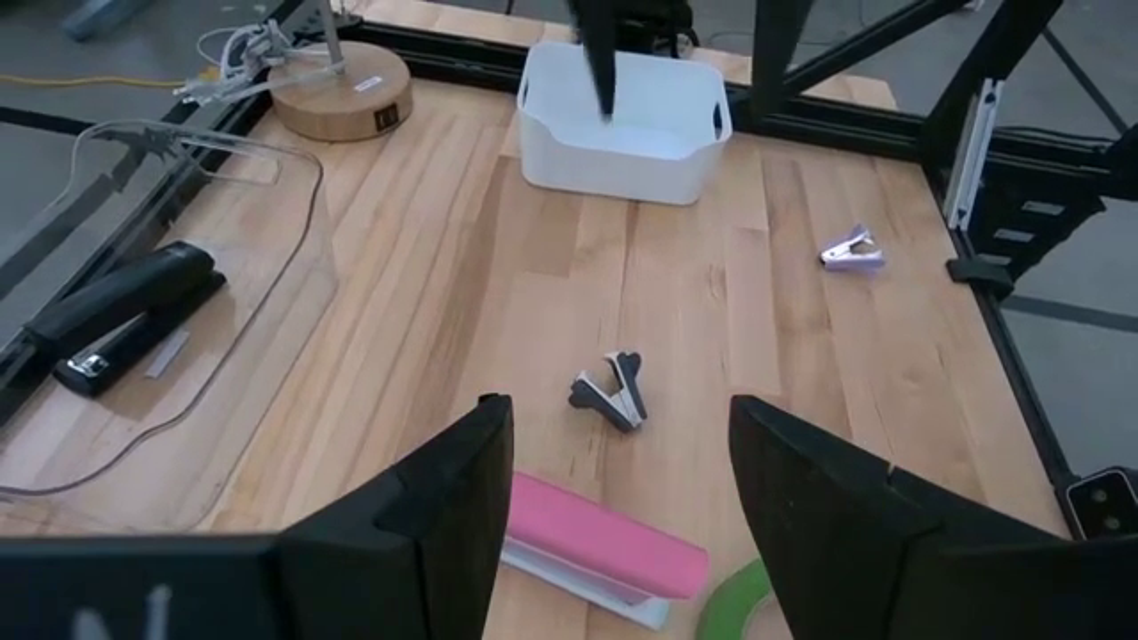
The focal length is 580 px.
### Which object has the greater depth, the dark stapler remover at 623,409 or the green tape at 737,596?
The dark stapler remover.

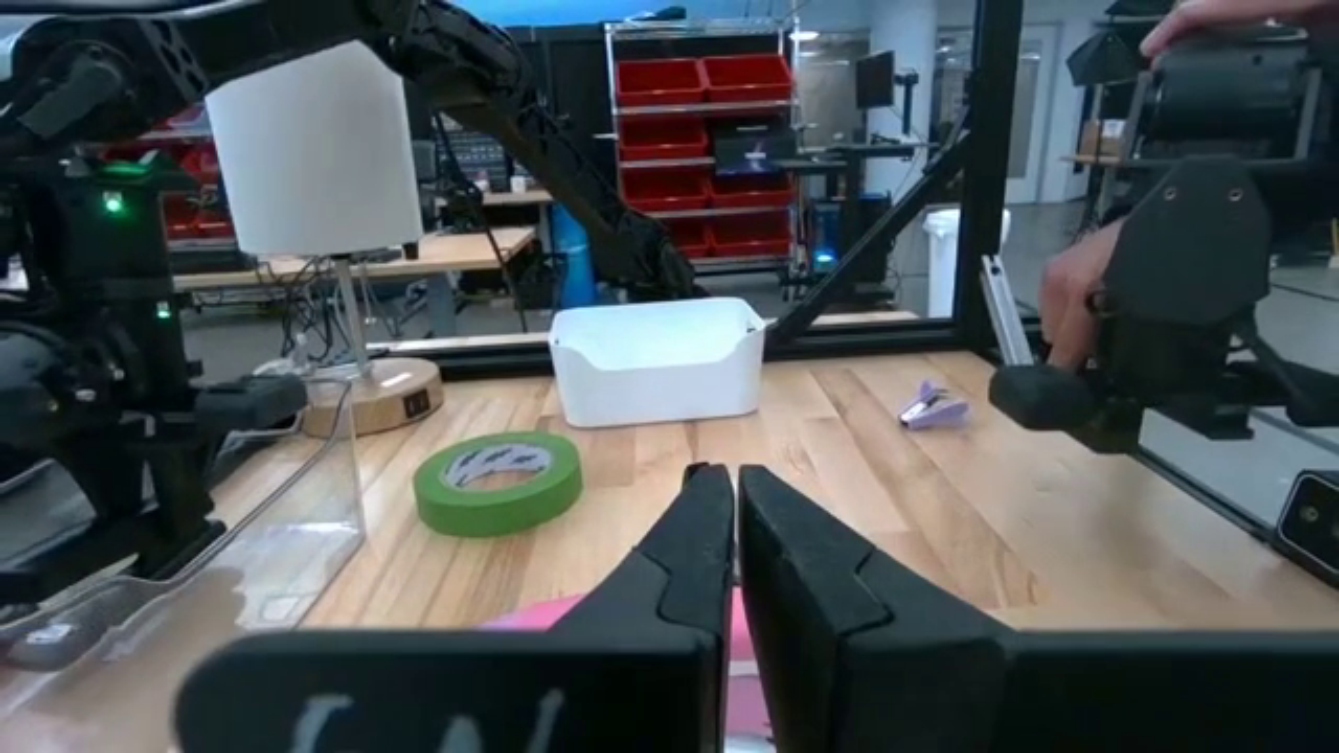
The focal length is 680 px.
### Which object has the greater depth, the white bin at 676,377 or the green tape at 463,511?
The white bin.

